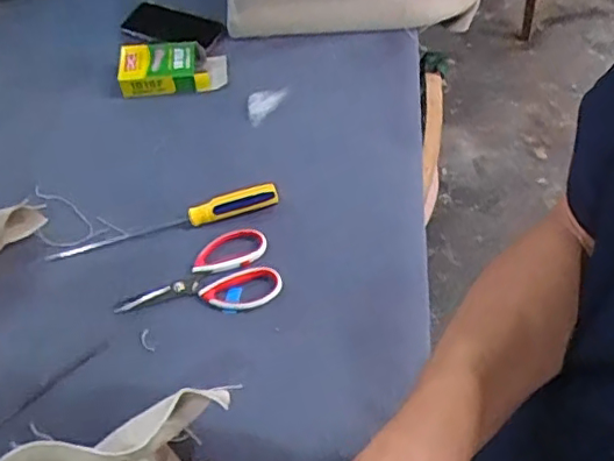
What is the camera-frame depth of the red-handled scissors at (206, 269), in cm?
77.6
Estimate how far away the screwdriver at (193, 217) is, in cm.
80.8
